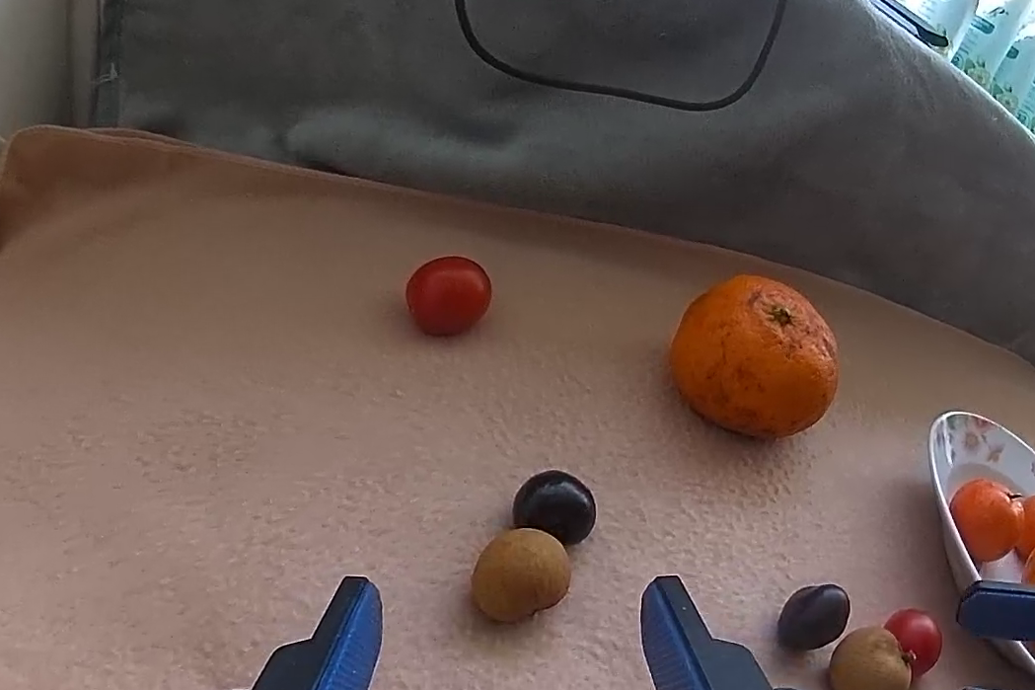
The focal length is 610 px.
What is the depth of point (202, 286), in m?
0.217
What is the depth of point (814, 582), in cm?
19.9
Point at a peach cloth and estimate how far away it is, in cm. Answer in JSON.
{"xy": [130, 568], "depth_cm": 13.7}
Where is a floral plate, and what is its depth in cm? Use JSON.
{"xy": [954, 449], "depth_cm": 25.2}
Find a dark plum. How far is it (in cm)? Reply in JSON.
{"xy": [554, 505], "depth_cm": 17.6}
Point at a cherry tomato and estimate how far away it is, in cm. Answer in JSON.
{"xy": [448, 294], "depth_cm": 22.6}
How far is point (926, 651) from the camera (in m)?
0.166
